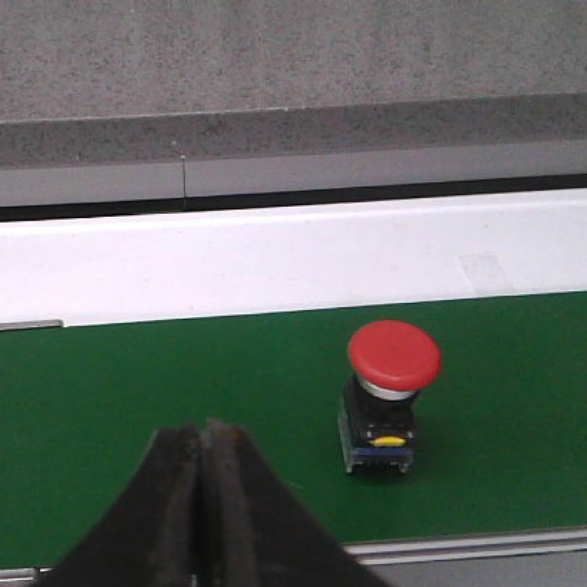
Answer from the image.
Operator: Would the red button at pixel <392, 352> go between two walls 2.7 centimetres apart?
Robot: nope
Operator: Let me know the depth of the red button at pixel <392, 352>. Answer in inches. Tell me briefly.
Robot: The range from the camera to the red button at pixel <392, 352> is 12.4 inches.
